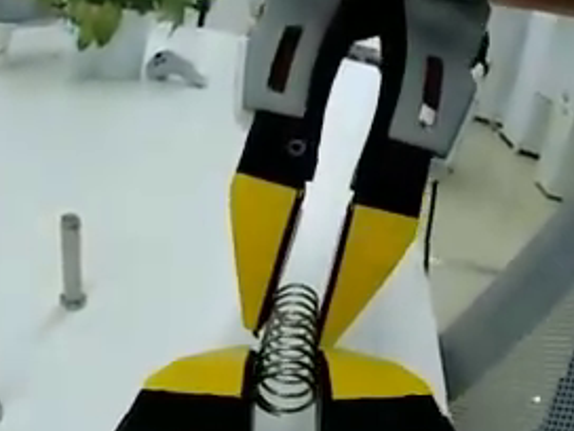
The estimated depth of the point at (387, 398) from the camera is 0.086 metres.
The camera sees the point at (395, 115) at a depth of 0.133 metres.
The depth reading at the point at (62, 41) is 0.961 metres.
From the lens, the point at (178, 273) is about 0.296 metres away.
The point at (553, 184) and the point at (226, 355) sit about 4.064 metres from each other.
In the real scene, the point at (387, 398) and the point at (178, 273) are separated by 0.230 metres, point to point.
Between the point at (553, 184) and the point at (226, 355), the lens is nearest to the point at (226, 355).
